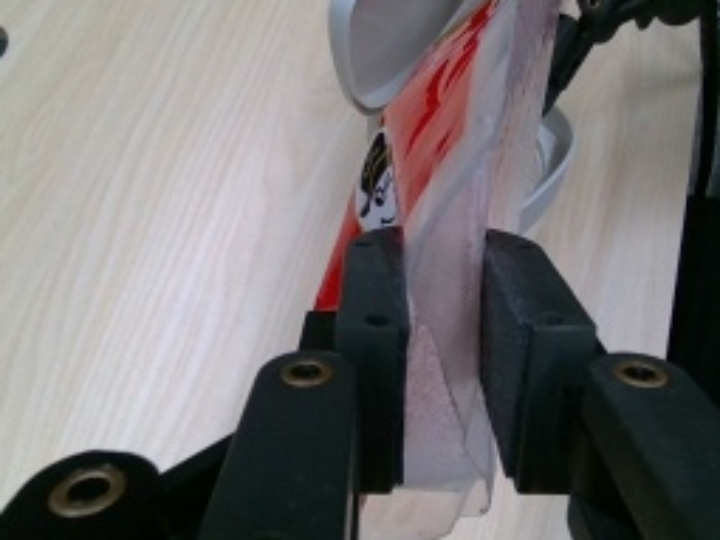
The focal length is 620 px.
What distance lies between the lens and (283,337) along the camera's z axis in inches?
14.32

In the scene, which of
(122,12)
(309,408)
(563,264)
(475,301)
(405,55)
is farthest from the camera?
(122,12)

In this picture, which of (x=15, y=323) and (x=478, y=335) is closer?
(x=478, y=335)

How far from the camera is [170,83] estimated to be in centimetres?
44.4

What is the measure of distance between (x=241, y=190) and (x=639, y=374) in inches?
13.92

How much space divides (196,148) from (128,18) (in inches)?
5.25

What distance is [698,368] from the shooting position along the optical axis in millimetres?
411

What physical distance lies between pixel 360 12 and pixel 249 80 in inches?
8.53

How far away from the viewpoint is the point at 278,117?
426 millimetres

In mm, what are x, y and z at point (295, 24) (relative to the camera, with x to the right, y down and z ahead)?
(-47, -180, 457)

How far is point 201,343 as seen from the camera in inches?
14.42

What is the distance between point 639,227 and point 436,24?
0.604 ft

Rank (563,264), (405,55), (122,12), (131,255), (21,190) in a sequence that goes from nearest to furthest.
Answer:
(405,55), (563,264), (131,255), (21,190), (122,12)

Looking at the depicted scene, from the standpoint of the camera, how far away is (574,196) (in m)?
0.384

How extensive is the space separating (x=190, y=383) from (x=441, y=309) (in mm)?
281

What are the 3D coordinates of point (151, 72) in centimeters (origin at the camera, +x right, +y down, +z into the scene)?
(-14.8, -14.1, 45.0)

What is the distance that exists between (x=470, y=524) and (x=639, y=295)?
0.165 metres

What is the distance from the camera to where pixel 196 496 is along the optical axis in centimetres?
7.1

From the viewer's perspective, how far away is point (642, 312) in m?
0.351

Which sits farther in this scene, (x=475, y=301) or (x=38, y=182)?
(x=38, y=182)

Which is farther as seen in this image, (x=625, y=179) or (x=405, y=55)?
(x=625, y=179)

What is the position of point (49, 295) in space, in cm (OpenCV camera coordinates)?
(-19.0, 1.6, 38.7)

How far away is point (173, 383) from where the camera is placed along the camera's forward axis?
359mm
